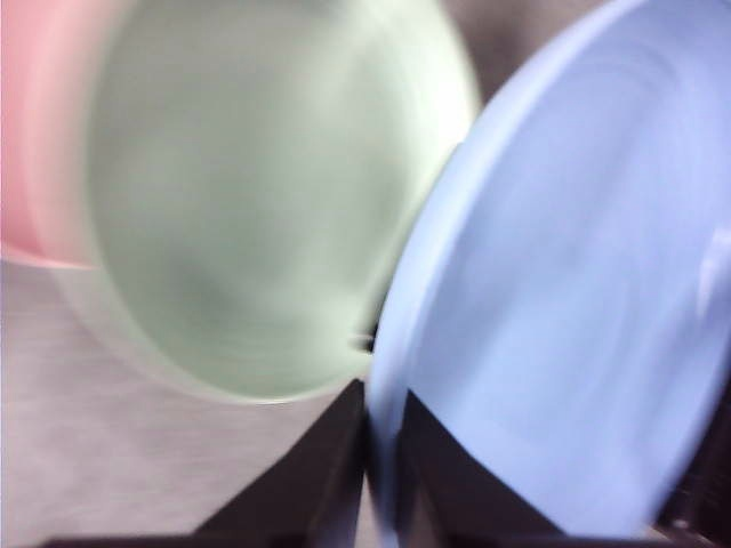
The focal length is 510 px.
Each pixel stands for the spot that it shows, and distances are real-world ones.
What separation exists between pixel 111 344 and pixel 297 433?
13.8 cm

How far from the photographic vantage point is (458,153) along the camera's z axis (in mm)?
104

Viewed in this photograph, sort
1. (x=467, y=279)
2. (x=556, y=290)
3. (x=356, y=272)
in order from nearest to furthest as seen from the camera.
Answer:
1. (x=467, y=279)
2. (x=556, y=290)
3. (x=356, y=272)

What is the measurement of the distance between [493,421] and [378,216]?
0.143 metres

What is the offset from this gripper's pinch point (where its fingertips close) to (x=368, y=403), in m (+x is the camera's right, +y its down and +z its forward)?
(-0.002, -0.004, -0.021)

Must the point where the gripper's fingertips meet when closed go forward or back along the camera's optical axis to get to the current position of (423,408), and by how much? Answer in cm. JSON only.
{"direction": "back", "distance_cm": 2.0}

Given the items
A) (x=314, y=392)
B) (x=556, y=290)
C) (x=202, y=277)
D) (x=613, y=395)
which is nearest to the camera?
(x=556, y=290)

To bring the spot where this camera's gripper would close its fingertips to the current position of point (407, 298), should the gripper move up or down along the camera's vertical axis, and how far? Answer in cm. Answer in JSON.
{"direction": "up", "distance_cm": 2.5}

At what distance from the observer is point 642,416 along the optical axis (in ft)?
0.654

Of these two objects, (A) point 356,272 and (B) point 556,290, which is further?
(A) point 356,272

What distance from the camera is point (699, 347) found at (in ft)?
0.680

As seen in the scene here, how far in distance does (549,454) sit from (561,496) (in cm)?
1.9

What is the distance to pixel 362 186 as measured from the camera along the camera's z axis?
0.264 metres

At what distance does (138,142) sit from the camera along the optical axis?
184 millimetres

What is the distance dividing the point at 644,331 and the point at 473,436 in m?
0.084

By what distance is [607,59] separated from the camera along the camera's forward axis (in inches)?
5.39

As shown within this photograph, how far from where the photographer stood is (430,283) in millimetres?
98

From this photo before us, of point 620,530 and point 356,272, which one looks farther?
point 356,272

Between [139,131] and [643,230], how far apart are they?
0.578ft

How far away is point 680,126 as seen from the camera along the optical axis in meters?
0.162

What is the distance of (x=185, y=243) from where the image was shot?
0.688 feet

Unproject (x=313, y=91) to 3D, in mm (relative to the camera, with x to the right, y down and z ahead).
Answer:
(-27, -80, 229)

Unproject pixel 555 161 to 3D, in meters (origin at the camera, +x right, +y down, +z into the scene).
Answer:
(0.050, -0.031, 0.143)

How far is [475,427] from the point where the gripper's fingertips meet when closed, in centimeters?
4.1

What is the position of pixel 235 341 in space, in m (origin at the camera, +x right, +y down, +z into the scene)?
(-0.062, 0.031, 0.230)

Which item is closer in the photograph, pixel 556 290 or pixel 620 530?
pixel 556 290
